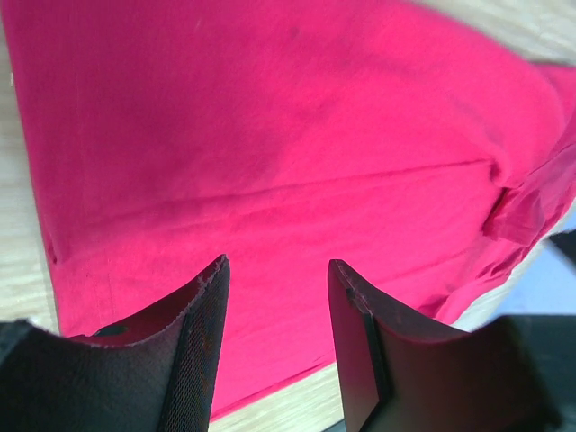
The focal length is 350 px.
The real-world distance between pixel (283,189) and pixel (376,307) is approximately 11.1 centimetres.
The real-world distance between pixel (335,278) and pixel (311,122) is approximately 8.6 centimetres.
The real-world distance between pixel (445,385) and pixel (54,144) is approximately 13.4 centimetres.
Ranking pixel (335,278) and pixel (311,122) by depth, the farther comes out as pixel (311,122).
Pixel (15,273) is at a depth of 13.9 centimetres.
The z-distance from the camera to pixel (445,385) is 5.0 centimetres.
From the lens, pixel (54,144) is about 12.0 centimetres away.
